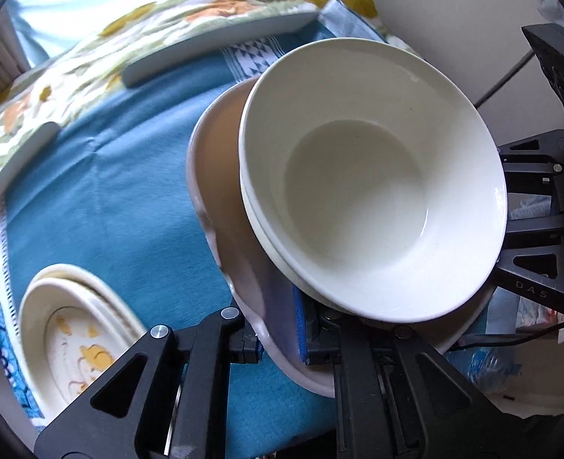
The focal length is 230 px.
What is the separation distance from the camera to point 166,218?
6.18 inches

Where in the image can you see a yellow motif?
[98, 358]

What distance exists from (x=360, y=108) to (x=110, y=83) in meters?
0.286

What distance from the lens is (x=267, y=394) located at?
0.127 m

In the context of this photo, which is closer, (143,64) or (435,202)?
(435,202)

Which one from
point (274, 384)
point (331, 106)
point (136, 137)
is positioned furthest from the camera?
point (136, 137)

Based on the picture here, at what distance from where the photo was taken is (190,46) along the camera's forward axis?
196mm

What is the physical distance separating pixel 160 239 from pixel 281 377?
0.427ft

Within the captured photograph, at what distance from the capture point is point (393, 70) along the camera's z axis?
3.43 inches

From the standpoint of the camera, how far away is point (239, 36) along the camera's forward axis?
21.2 cm

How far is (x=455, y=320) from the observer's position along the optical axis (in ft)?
0.271

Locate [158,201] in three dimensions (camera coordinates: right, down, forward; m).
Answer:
(-0.097, -0.021, 0.160)

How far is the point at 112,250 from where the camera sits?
14.6cm

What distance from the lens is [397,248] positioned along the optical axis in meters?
0.108

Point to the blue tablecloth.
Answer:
(94, 191)

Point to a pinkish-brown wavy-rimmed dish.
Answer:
(221, 176)

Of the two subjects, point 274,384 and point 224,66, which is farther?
point 224,66

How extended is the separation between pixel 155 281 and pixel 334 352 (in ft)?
0.432

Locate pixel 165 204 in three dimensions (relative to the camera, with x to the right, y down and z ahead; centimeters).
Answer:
(-9.0, -1.8, 16.0)

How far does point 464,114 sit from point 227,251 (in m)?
0.135
